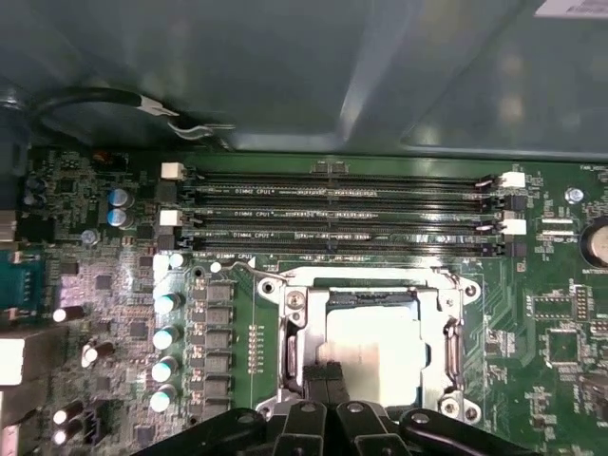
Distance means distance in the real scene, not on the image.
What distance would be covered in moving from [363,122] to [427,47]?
0.171 ft

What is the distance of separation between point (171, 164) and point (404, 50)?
0.340ft

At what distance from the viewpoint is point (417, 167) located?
178mm

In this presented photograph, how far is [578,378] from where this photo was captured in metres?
0.175

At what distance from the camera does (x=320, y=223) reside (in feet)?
0.572

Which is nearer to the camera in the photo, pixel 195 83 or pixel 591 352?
pixel 195 83

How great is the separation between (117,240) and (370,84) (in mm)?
130

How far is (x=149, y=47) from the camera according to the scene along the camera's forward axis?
100mm

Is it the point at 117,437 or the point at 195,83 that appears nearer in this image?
the point at 195,83

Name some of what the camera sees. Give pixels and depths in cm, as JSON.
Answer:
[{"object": "cpu cover", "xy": [452, 347], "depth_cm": 16.8}]

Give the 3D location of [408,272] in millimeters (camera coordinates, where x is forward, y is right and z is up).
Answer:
(174, 49, -19)

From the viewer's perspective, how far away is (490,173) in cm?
17.8

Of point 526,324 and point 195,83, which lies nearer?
point 195,83

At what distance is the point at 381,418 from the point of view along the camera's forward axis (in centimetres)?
10.2

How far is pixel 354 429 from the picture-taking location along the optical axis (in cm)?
9.3

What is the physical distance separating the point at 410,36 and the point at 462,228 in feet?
0.359

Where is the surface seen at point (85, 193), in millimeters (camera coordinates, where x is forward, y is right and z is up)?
(173, -100, 18)

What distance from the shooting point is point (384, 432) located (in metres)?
0.090
